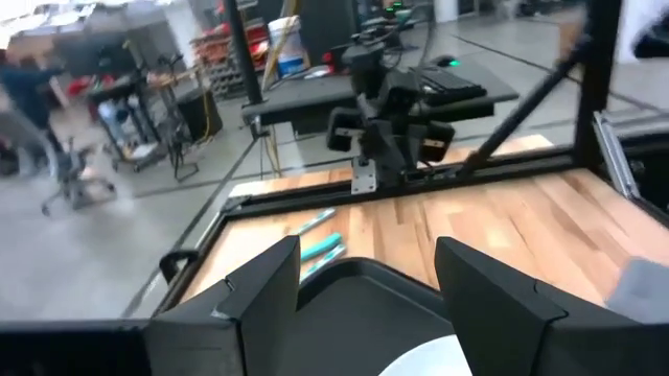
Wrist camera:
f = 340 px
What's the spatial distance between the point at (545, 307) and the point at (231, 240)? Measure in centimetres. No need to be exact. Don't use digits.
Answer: seventy-two centimetres
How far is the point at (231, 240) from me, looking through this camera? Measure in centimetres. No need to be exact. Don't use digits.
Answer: seventy-three centimetres
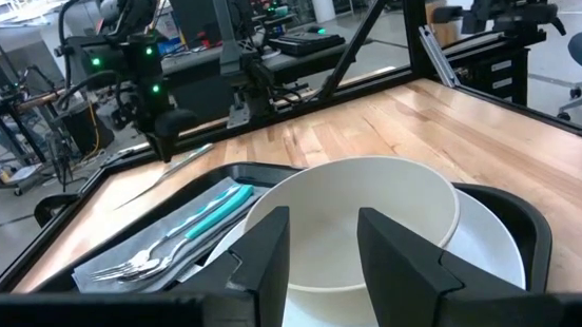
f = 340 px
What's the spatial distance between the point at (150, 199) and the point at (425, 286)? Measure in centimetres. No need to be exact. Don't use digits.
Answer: fifty-seven centimetres
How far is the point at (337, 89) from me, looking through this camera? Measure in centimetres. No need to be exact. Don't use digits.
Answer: seventy-seven centimetres
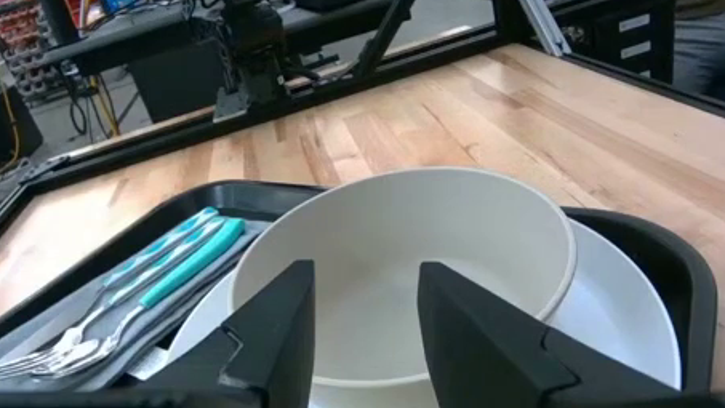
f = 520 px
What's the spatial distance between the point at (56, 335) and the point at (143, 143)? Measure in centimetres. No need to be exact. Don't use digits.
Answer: forty-one centimetres
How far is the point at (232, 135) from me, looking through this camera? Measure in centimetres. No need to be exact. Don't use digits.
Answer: seventy-one centimetres
